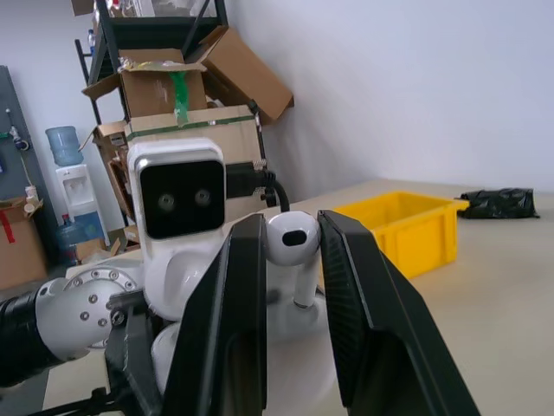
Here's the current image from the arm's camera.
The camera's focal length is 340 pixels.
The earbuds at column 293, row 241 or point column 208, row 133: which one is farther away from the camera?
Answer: point column 208, row 133
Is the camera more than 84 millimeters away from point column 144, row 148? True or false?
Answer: true
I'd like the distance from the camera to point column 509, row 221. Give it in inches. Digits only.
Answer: 21.4
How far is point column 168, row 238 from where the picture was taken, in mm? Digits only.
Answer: 163
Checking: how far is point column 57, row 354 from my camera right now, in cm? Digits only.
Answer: 23.3
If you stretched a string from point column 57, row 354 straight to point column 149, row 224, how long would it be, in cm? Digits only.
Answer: 15.1
